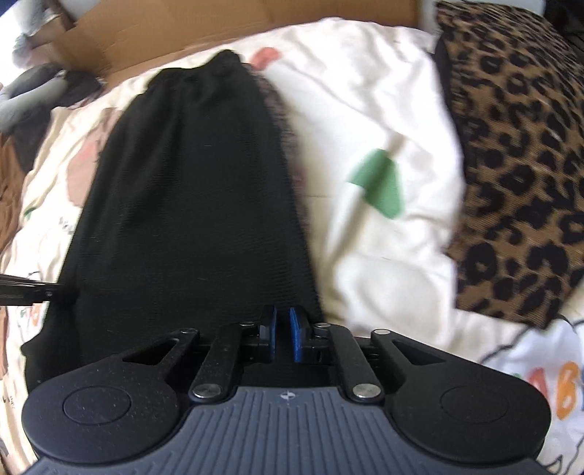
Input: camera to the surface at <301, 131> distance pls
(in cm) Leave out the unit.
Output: 24.1
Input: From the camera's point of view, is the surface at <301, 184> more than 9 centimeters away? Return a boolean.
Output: true
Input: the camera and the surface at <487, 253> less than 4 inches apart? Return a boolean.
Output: false
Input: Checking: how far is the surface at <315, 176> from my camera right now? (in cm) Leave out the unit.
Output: 21.9
